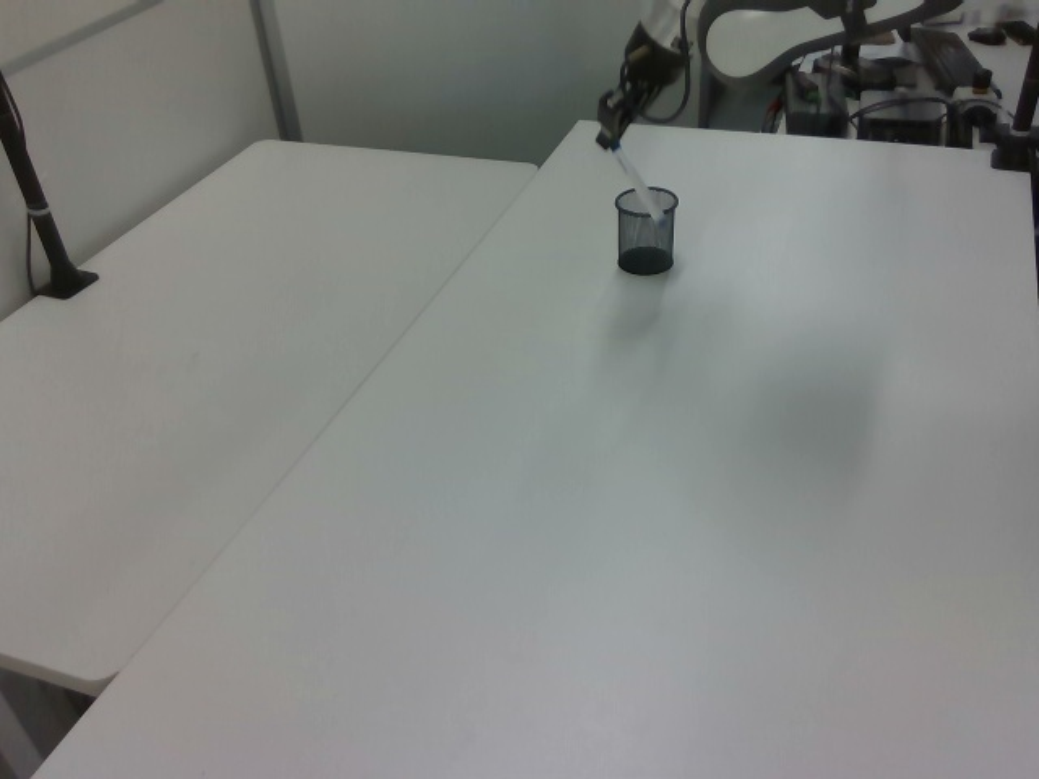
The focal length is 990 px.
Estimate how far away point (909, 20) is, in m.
0.913
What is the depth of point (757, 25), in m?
0.963
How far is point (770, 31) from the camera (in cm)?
96.2
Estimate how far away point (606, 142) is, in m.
1.271
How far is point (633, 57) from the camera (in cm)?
115.9
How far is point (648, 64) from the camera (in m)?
1.150
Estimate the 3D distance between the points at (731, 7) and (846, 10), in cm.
11.0
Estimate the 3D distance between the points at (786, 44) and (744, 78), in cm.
5.5
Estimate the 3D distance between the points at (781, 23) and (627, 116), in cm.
29.7
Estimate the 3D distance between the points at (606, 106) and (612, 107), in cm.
1.0
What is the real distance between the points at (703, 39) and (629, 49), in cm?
17.8
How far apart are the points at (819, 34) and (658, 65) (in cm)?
23.8
